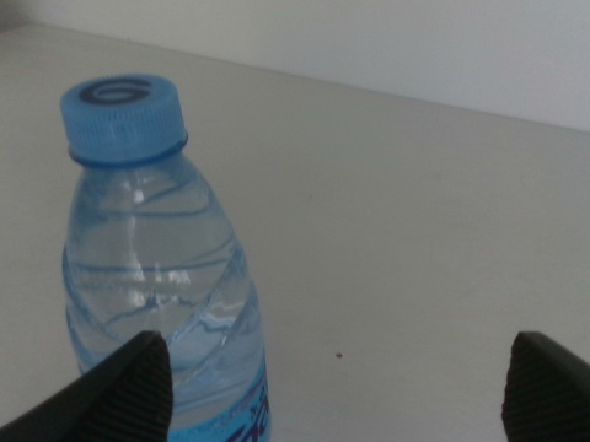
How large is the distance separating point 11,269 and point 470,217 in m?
0.307

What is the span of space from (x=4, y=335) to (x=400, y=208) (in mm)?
265

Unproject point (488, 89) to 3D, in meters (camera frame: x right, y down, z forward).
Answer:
(0.183, -0.125, 0.523)

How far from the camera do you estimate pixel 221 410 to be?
188mm

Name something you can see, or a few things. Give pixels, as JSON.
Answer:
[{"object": "bottle", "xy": [154, 270]}]

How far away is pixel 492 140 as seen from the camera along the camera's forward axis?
1.626ft

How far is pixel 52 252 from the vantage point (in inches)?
14.62

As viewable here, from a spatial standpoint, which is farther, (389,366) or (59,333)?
(59,333)

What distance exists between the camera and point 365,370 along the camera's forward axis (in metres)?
0.283

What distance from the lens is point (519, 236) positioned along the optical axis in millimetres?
376

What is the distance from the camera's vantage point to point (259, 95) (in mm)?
589

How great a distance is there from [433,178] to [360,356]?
199 millimetres

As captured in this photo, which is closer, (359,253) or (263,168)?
(359,253)

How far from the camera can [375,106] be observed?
563 mm

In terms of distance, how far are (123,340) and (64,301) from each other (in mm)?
53

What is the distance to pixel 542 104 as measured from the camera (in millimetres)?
506

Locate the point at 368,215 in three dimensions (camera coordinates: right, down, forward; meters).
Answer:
(0.053, -0.004, 0.401)

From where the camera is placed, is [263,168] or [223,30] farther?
[223,30]
